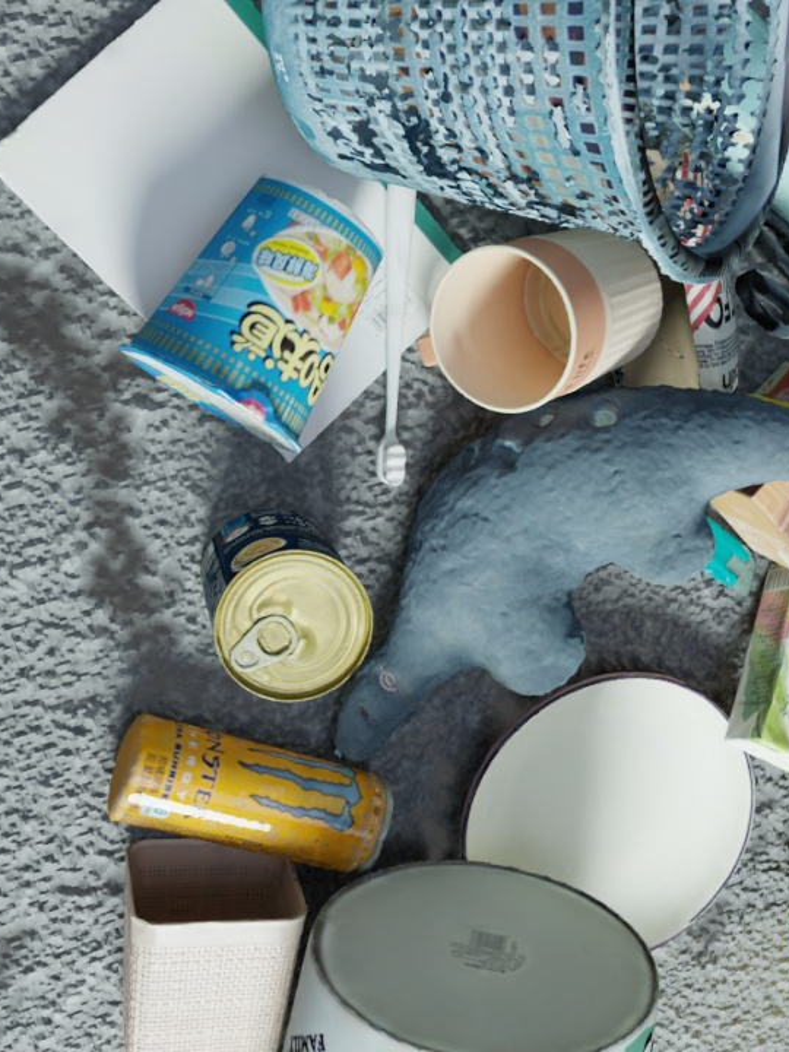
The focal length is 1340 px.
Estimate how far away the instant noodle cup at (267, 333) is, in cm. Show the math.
Opposite edges: (321, 194), (205, 409)
Real size ≈ 11.8 cm
Apparent size = √((321 - 205)² + (409 - 194)²) = 244 px
Depth = focal length × real size / apparent size = 1340 × 11.8 / 244 = 64.8 cm
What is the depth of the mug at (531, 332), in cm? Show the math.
Opposite edges: (429, 314), (663, 314)
Real size ≈ 12.2 cm
Apparent size = 663 - 429 = 234 px
Depth = focal length × real size / apparent size = 1340 × 12.2 / 234 = 69.9 cm
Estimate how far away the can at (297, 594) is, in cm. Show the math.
Opposite edges: (287, 511), (287, 702)
Real size ≈ 9.8 cm
Apparent size = 702 - 511 = 191 px
Depth = focal length × real size / apparent size = 1340 × 9.8 / 191 = 68.8 cm
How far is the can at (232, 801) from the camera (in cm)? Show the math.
Opposite edges: (115, 765), (389, 824)
Real size ≈ 15.4 cm
Apparent size = √((389 - 115)² + (824 - 765)²) = 280 px
Depth = focal length × real size / apparent size = 1340 × 15.4 / 280 = 73.7 cm
